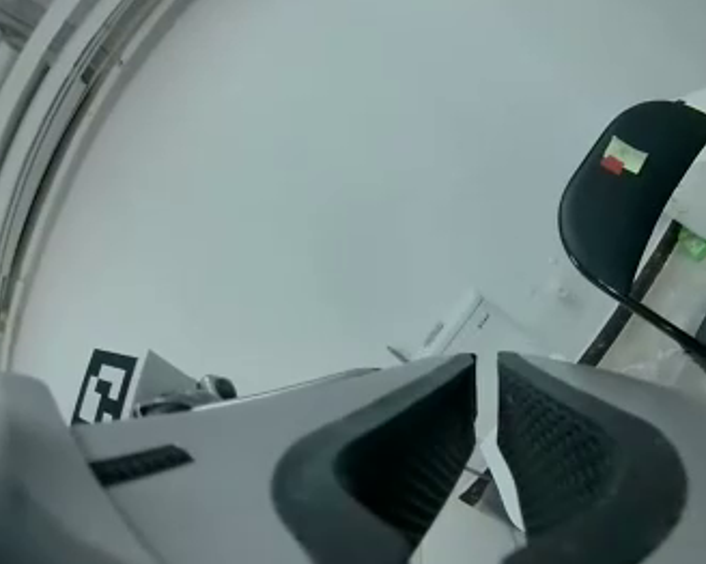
Along the camera's viewing axis, the surface at (270, 141) is 131 cm out.
In this image, the depth of the surface at (405, 13) is roughly 108 cm.
The surface at (345, 257) lies at roughly 131 cm from the camera.
